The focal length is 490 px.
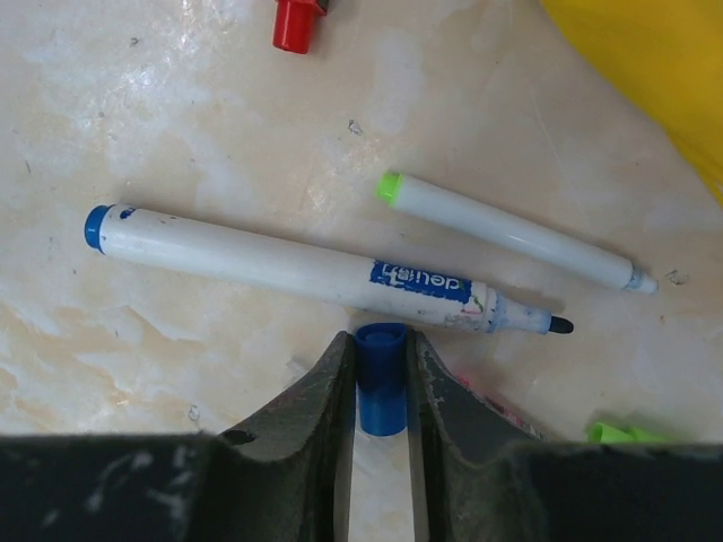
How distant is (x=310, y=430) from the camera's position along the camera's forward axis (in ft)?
0.253

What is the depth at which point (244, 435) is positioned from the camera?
75 millimetres

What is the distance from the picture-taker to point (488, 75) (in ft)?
0.411

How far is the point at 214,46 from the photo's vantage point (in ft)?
0.439

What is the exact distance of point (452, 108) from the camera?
129mm

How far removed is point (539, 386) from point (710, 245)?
0.063 meters

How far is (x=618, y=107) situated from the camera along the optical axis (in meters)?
0.123

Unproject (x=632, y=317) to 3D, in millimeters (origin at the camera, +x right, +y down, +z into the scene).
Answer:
(80, 14, 138)

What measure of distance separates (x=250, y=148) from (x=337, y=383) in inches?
2.92

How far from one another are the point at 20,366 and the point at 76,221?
0.193ft

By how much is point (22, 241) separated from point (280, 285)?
0.087 metres

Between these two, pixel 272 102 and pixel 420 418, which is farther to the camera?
pixel 272 102

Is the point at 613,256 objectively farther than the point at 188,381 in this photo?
No

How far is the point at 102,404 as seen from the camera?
0.174 metres

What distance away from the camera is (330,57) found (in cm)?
13.0

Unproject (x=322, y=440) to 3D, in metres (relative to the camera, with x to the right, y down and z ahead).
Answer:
(-0.006, 0.026, 0.074)

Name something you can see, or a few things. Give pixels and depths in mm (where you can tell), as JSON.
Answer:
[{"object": "blue pen cap", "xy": [381, 395], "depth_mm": 141}, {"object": "red pen cap", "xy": [297, 23], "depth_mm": 120}, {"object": "green cap", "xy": [618, 431]}]
